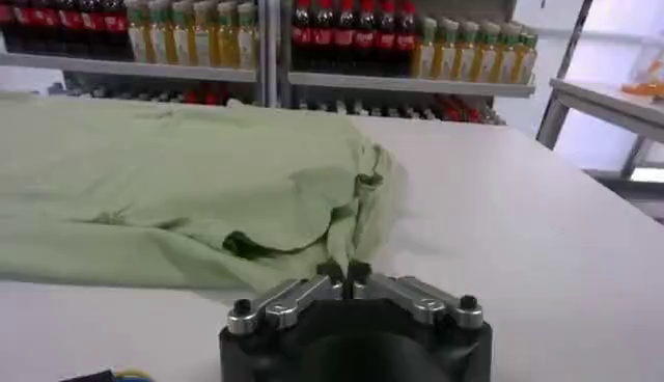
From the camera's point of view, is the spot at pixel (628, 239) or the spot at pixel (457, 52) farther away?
the spot at pixel (457, 52)
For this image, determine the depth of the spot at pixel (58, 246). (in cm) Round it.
23 cm
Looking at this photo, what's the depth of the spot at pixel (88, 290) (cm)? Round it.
21 cm
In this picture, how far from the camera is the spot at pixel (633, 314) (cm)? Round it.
22 cm
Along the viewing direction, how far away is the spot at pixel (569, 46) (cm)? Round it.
110 cm
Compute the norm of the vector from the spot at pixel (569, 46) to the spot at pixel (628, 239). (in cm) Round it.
108 cm
